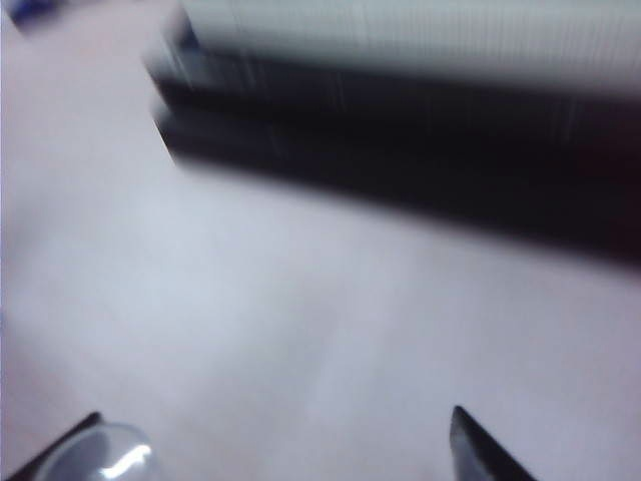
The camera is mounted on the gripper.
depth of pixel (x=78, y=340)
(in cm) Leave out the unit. 20.2
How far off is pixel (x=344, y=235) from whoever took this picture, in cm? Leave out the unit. 20.2
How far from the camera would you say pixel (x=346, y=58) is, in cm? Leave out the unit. 18.6
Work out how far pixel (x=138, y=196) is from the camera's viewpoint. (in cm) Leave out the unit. 24.6
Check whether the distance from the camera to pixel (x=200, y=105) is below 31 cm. yep
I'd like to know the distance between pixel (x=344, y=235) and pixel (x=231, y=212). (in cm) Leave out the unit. 6.0
